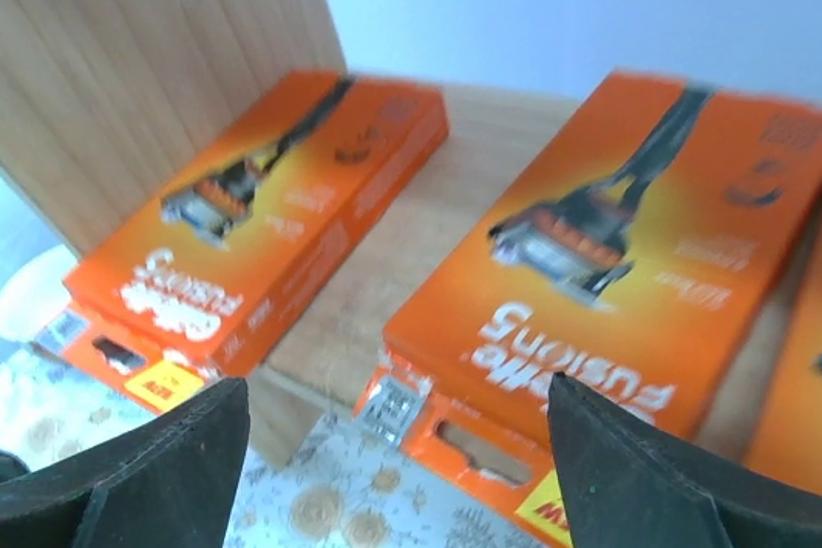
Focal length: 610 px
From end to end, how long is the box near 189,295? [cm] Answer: 20.1
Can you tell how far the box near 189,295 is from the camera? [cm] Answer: 24.8
